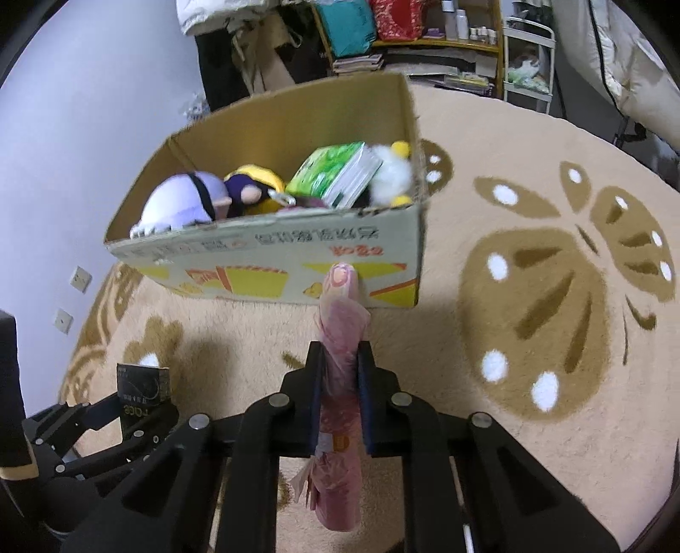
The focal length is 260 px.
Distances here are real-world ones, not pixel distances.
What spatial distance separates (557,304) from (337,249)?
17.5 cm

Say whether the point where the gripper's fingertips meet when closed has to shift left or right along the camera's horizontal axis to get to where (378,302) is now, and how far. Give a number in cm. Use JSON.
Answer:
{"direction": "right", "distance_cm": 2.5}

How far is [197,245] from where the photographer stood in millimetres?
126

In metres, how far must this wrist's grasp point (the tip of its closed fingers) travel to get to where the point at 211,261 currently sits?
0.09

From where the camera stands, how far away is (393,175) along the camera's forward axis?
18.2cm

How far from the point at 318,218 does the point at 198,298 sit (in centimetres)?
19.7

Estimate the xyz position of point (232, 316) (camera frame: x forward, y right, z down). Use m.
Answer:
(0.218, -0.095, 0.030)

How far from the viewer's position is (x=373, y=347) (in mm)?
177

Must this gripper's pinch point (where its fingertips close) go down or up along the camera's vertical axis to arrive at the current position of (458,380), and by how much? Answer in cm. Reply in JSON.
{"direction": "down", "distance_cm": 2.8}

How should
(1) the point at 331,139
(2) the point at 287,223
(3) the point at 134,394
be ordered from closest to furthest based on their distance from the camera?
(2) the point at 287,223 < (3) the point at 134,394 < (1) the point at 331,139

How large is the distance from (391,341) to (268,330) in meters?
0.10

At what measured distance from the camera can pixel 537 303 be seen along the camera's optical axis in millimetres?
156

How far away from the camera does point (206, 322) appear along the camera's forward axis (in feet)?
0.73

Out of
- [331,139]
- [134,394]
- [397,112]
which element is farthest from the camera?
[331,139]

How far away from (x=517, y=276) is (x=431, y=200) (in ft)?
0.34

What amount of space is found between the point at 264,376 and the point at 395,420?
5.58 inches

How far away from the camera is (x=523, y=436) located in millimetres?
118

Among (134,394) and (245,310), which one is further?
(245,310)

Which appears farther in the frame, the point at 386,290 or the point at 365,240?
the point at 386,290

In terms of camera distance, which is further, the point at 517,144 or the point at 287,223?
the point at 517,144

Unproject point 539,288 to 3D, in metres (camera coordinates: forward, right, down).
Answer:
(0.160, 0.155, 0.005)

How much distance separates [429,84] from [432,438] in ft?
3.76

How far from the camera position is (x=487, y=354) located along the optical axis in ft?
0.50

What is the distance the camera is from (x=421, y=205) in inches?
3.50

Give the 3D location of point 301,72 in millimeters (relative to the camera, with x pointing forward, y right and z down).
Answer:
(855, -163, -903)

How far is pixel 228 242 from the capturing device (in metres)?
0.12

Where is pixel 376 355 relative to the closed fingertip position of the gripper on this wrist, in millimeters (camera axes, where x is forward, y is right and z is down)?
(44, 24, 13)
